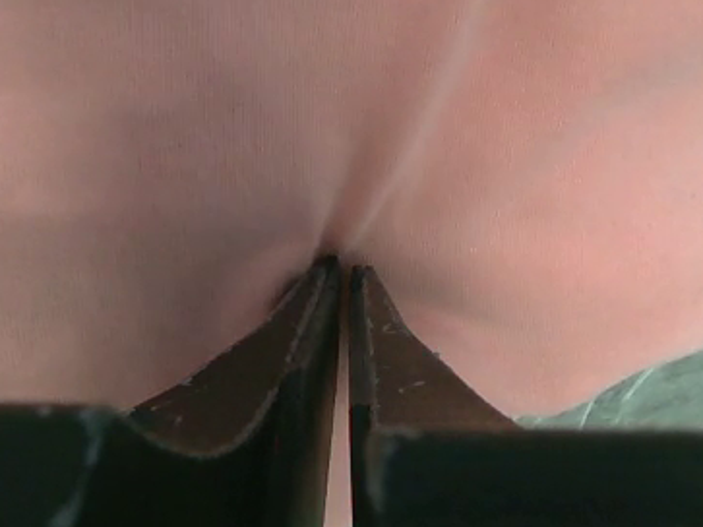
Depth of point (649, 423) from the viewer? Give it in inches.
10.8 inches
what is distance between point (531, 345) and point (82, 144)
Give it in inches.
4.3 inches
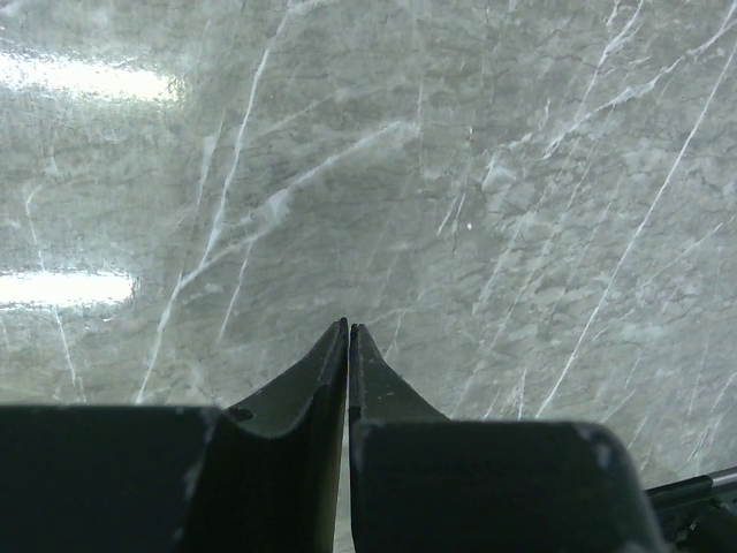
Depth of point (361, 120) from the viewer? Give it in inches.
9.5 inches
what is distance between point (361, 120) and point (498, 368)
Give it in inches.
7.8 inches
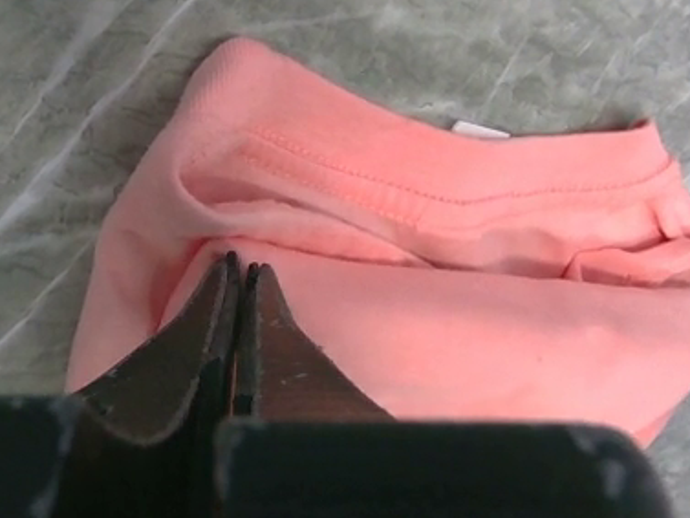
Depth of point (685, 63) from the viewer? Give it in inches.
9.7 inches
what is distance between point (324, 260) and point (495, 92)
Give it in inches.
2.8 inches
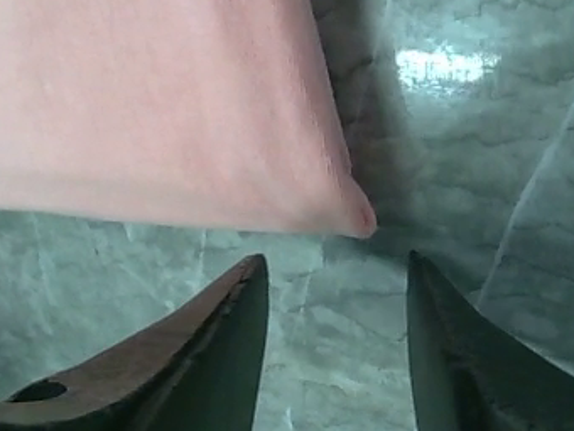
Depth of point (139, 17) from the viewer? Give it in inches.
5.4 inches
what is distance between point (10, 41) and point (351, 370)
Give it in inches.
4.8 inches
